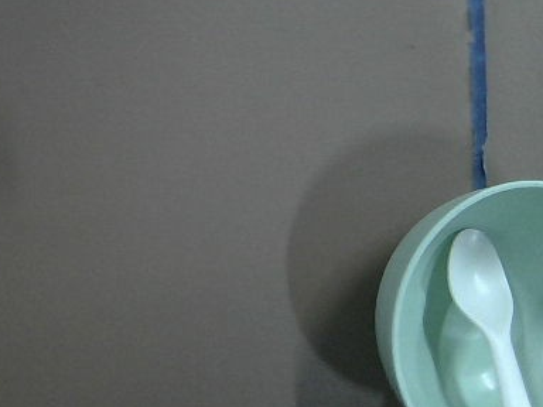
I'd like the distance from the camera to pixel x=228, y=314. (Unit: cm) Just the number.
32.4
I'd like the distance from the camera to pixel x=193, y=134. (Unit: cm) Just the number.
31.3
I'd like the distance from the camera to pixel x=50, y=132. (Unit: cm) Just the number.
29.3
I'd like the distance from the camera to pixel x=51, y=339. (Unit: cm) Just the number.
30.0
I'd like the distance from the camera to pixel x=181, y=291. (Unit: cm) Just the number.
31.6
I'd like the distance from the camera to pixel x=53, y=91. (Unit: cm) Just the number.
29.2
